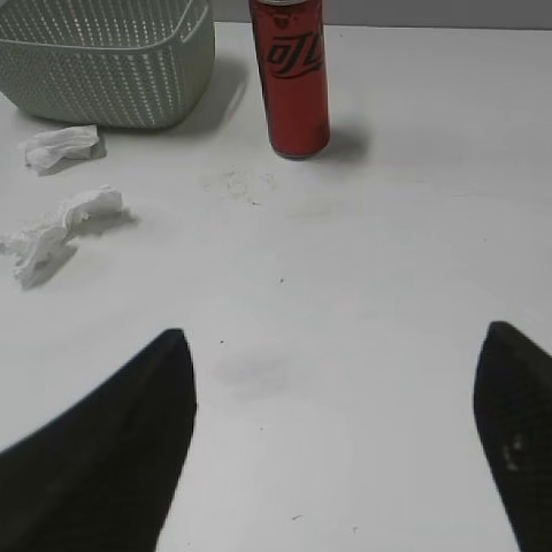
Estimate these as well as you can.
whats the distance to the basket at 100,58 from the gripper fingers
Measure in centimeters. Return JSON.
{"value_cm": 44.8}
